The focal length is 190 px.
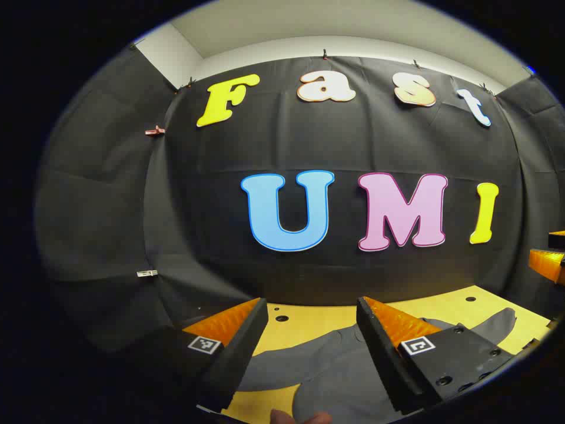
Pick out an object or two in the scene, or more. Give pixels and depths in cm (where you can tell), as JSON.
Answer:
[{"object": "grey garment", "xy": [331, 370]}, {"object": "smooth yellow bench", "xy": [313, 318], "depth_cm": 62.9}]

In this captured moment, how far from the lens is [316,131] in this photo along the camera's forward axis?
627mm

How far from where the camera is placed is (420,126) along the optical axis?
50.9cm

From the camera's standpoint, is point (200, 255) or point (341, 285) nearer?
point (341, 285)

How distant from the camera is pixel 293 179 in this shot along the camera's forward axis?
2.151 ft

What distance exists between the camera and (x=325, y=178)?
2.066 feet

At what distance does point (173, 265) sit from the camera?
0.705m

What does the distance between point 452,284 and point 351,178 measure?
0.714 metres

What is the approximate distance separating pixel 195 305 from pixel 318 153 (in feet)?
2.946

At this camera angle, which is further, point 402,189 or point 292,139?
point 292,139

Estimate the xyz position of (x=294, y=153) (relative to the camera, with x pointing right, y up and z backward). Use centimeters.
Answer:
(3.8, 23.7, -65.0)

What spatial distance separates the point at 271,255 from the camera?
27.54 inches

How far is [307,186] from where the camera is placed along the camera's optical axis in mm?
646

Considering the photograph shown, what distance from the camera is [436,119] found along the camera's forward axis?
18.92 inches

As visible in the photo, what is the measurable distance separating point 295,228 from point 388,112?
628mm

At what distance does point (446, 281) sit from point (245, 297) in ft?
3.048

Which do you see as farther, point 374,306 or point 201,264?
point 201,264

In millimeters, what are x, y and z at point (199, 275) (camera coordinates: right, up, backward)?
(-385, -319, -753)
